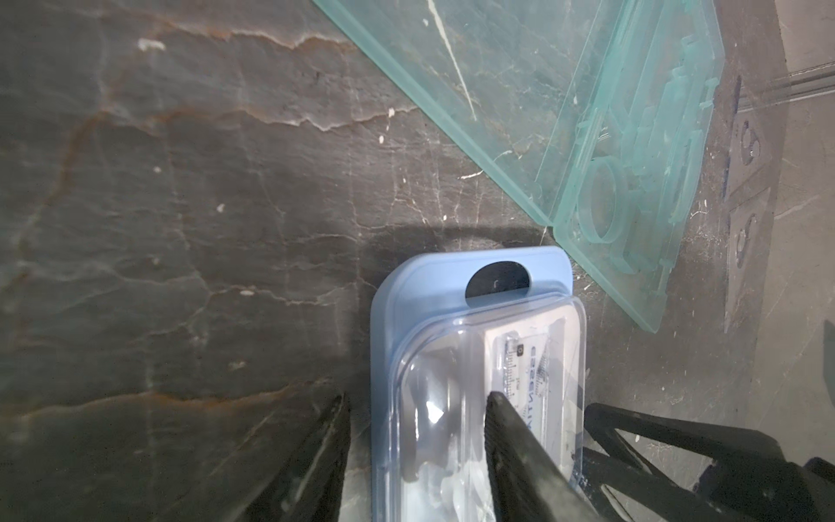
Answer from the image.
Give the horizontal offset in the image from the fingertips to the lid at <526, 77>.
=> right by 2.0 inches
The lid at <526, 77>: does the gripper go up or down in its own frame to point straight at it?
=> up
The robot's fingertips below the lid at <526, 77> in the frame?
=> yes
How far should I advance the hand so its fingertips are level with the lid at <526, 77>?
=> ~3.6 inches
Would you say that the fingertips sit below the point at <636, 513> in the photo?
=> no
